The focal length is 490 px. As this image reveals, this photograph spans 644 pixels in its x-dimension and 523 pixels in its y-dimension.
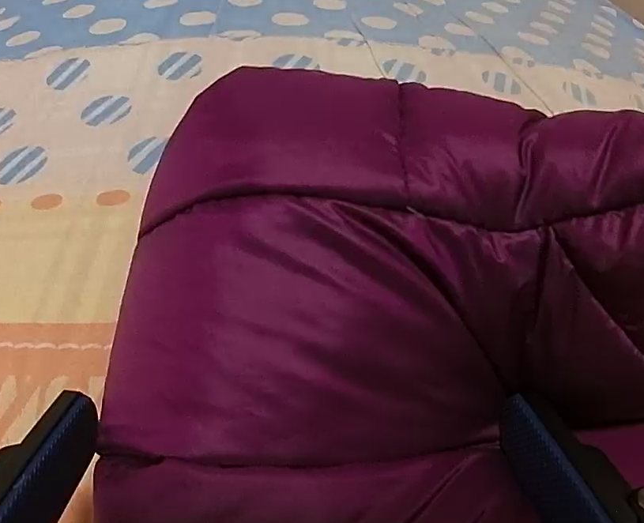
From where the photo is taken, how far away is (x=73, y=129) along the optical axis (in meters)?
0.225

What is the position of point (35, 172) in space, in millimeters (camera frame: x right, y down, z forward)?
(-136, -42, 202)

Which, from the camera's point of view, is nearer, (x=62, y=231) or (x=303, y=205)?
(x=303, y=205)

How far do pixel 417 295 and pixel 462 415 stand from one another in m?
0.029

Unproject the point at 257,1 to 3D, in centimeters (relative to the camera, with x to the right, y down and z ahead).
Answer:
(-5.1, -21.4, 36.1)

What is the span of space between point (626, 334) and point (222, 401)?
0.282 feet

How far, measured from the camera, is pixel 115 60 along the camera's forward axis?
27.6cm

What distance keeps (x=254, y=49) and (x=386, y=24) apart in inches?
4.58

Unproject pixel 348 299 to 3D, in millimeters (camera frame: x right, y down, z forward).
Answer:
(5, 7, 89)

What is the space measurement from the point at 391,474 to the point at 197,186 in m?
0.069

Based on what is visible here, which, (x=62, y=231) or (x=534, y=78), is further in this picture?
(x=534, y=78)

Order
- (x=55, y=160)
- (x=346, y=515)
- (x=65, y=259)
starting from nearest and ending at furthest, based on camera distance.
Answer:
(x=346, y=515), (x=65, y=259), (x=55, y=160)

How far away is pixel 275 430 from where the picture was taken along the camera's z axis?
8.2 cm

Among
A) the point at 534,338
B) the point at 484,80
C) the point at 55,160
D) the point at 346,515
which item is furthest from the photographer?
the point at 484,80

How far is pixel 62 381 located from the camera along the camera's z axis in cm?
14.0

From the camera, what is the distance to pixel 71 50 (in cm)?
28.5

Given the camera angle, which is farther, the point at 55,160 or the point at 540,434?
the point at 55,160

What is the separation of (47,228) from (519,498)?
191mm

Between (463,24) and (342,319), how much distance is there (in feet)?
1.234

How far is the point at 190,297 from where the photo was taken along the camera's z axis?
0.090m

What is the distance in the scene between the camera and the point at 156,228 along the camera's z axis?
0.101m

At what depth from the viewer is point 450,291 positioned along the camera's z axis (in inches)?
3.73

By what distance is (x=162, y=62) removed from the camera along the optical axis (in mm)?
275
